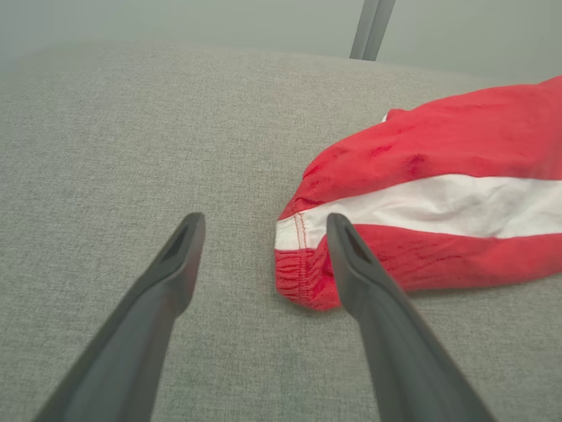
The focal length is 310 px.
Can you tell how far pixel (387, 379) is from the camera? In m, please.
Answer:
0.064 metres
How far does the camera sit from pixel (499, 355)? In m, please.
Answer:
0.173 metres
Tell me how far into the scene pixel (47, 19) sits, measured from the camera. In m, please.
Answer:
0.630 metres
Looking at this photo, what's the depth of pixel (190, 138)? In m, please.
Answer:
0.245 metres
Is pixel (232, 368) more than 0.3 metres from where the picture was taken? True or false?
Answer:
False
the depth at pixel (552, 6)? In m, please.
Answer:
0.673 metres
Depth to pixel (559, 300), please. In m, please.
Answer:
0.196 metres
